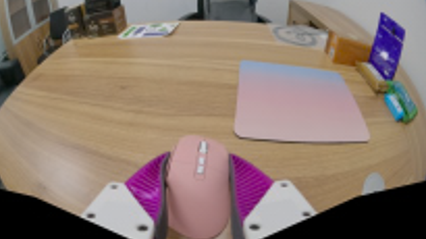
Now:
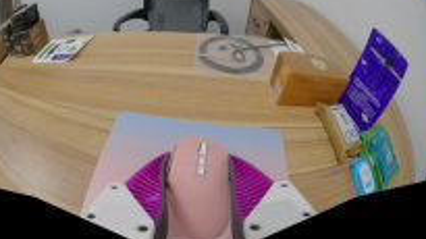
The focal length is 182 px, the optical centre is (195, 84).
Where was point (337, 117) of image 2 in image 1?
[369, 68]
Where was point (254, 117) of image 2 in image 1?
[323, 67]
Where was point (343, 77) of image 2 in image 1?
[368, 45]
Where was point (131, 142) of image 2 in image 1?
[257, 75]
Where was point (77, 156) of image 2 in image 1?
[216, 86]
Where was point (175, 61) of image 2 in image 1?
[260, 38]
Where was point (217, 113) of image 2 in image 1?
[301, 63]
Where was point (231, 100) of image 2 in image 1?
[307, 58]
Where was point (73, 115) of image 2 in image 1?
[198, 64]
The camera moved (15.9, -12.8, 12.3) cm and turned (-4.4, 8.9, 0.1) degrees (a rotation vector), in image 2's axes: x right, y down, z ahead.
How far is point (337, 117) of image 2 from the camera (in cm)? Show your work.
In image 1: (369, 68)
Lens distortion: too large to triangulate
Depth ≈ 24.1 cm
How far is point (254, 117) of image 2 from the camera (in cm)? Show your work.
In image 1: (323, 67)
Lens distortion: too large to triangulate
Depth ≈ 28.6 cm
